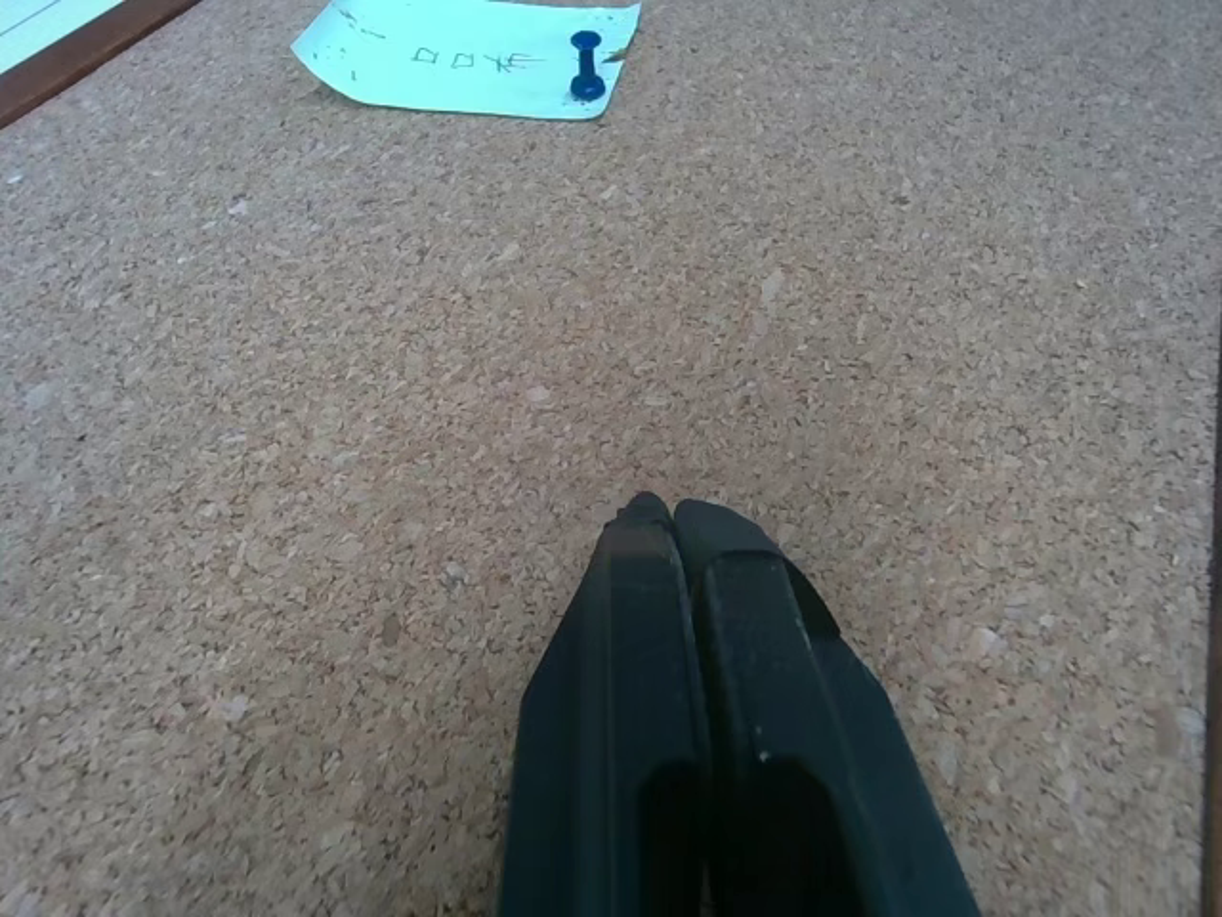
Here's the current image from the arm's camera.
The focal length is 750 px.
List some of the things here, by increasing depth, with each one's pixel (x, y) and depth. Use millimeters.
blue push pin: [587, 85], 170 mm
light green paper note: [463, 56], 183 mm

